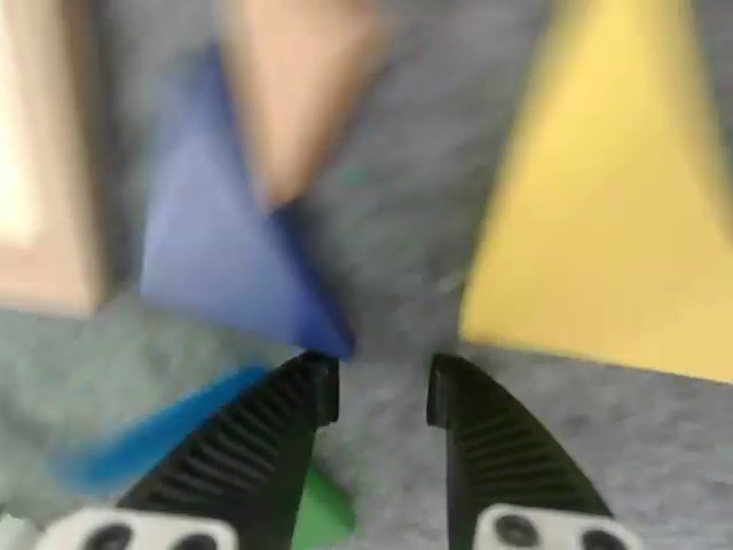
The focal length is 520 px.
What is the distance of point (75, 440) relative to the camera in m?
0.15

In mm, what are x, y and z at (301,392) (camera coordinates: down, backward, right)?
(25, -105, -12)

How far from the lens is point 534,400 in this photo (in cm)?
12.0

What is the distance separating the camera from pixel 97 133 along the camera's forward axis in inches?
4.01

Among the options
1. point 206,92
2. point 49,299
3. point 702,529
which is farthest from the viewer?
point 702,529

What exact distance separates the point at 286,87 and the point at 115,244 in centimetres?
5.9

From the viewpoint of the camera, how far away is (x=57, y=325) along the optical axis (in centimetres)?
12.7

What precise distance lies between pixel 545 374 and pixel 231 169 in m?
0.08

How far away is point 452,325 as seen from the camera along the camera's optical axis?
0.11 meters

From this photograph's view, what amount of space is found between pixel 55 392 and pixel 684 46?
6.24 inches

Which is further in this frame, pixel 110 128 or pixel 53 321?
pixel 53 321

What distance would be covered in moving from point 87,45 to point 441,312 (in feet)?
0.28

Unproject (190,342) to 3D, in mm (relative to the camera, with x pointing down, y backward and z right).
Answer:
(17, -124, -40)

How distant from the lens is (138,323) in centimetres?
12.3

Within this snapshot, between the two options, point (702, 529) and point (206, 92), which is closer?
point (206, 92)

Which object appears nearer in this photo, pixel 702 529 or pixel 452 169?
pixel 452 169

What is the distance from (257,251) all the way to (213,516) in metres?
0.05

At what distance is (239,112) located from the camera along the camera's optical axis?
89 millimetres

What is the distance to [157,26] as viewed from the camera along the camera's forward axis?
9.0 cm

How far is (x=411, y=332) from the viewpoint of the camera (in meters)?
0.12

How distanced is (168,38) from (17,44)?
2.5 centimetres

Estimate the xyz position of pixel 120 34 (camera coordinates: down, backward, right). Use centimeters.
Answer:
(-4.1, -9.1, -4.2)

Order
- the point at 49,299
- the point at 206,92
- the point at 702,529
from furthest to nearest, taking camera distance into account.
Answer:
the point at 702,529
the point at 49,299
the point at 206,92
